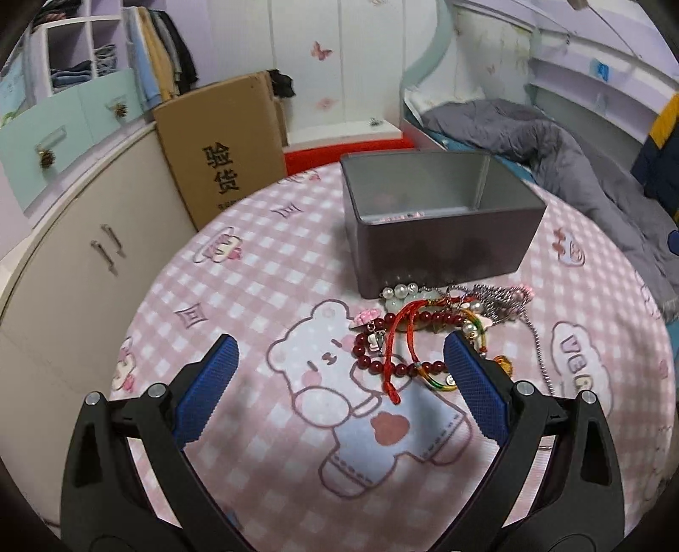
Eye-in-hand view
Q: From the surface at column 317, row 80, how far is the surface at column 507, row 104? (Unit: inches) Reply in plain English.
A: Best guess: 45.8 in.
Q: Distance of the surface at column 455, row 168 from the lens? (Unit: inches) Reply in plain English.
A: Its depth is about 8.4 in.
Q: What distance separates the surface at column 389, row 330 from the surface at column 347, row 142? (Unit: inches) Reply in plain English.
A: Estimated: 52.1 in.
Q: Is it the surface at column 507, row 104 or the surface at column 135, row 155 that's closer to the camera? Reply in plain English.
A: That would be the surface at column 135, row 155.
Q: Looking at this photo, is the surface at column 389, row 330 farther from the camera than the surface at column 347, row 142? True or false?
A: False
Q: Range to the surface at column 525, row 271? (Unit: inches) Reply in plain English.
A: That's 7.3 in.
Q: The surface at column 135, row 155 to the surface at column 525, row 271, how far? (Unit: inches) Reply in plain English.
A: They're about 39.6 in apart.
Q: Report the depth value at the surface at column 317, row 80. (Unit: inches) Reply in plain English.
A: It's 50.2 in away.
